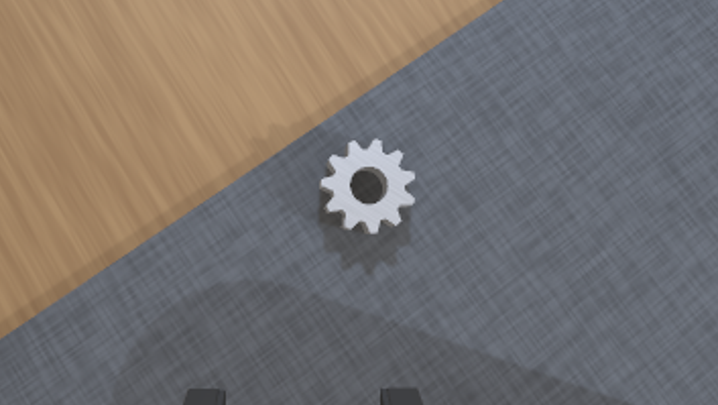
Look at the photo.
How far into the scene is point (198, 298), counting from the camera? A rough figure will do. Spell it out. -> Eighteen centimetres.
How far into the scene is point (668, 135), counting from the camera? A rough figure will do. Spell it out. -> Twenty-one centimetres.
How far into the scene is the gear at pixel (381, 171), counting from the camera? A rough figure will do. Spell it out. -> Nineteen centimetres.
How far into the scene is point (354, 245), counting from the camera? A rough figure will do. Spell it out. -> Nineteen centimetres.
